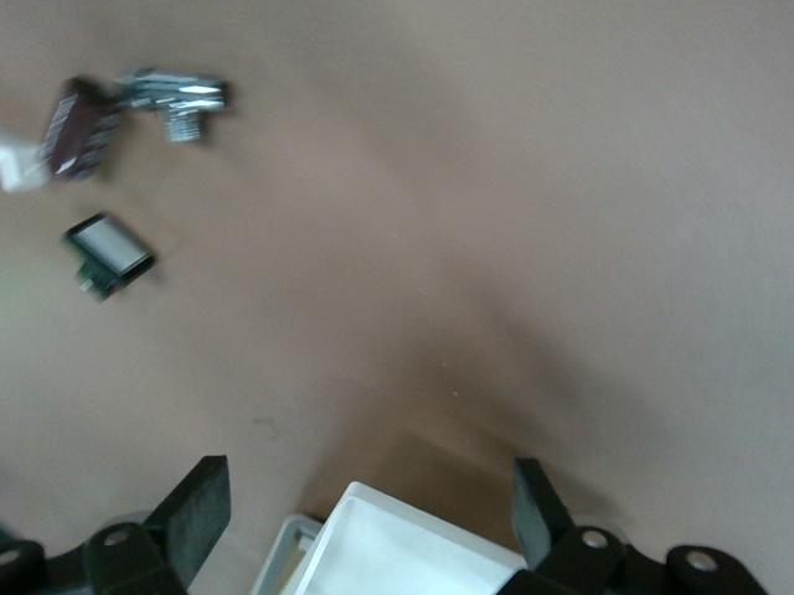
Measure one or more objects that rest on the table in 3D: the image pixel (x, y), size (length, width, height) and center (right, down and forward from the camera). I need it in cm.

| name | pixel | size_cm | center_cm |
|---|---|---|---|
| metal pipe tee fitting | [182, 102] | [6.0, 3.7, 2.3] | [-12.6, -11.2, 28.2] |
| dark brown packaged bar | [84, 119] | [6.2, 3.2, 2.6] | [-19.6, -10.5, 30.4] |

